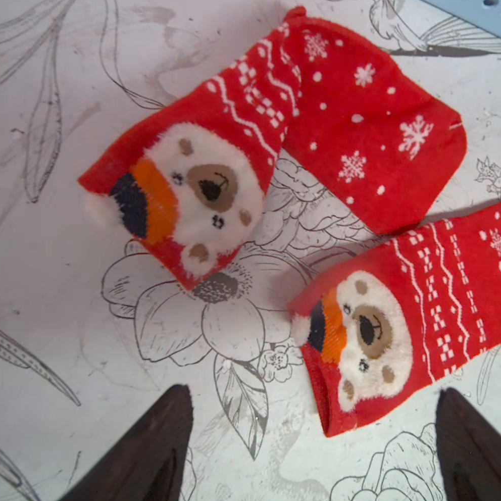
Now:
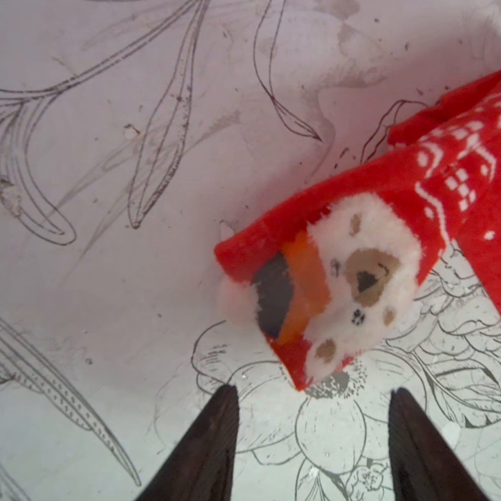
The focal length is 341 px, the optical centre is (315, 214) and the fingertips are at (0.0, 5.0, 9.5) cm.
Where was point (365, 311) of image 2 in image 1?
[222, 216]
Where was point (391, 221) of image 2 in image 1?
[218, 142]
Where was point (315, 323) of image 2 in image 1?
[180, 228]
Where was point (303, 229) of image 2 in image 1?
[142, 154]
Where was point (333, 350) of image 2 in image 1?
[205, 251]
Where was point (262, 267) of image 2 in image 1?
[116, 183]
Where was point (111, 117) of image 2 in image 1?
out of view
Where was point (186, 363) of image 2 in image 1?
[98, 297]
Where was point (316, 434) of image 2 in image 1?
[221, 331]
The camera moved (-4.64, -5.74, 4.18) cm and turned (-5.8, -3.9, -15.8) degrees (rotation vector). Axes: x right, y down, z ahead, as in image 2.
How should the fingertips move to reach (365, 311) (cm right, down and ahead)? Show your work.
Match in image 1: (222, 216)
Lens distortion: small
With the camera's turn undone = (222, 216) rotated by (5.8, 3.9, 15.8) degrees = (253, 160)
Parallax in y = 160 − 311 = -151 px
Pixels from centre = 160 − 214 = -54 px
Depth = (focal length × move down − pixels from centre × move ahead) / parallax = (341 × (-5.74) − (-54) × 4.18) / (-151) = (-1957.34 − (-225.72)) / (-151) = -1731.62 / (-151) = 11.5 cm
Right of the camera ≈ 1.7 cm
Down from the camera ≈ 3.1 cm
From the fingertips = (right, down, depth) − fingertips = (1.7, 3.1, 11.5) − (0.0, 5.0, 9.5) = (1.7, -1.9, 2.0) cm
Is that point where the fingertips would close? no
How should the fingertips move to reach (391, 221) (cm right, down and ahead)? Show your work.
Match in image 1: (218, 142)
Lens distortion: small
With the camera's turn undone = (218, 142) rotated by (5.8, 3.9, 15.8) degrees = (268, 86)
Parallax in y = 86 − 221 = -135 px
Pixels from centre = 86 − 214 = -128 px
Depth = (focal length × move down − pixels from centre × move ahead) / parallax = (341 × (-5.74) − (-128) × 4.18) / (-135) = (-1957.34 − (-535.04)) / (-135) = -1422.3 / (-135) = 10.5 cm
Right of the camera = (x − centre x) × depth / focal length = (391 − 315) × 10.5 / 341 = 2.3 cm
Down from the camera = (y − centre y) × depth / focal length = (221 − 214) × 10.5 / 341 = 0.2 cm
From the fingertips = (right, down, depth) − fingertips = (2.3, 0.2, 10.5) − (0.0, 5.0, 9.5) = (2.3, -4.8, 1.0) cm
Is that point where the fingertips would close? no
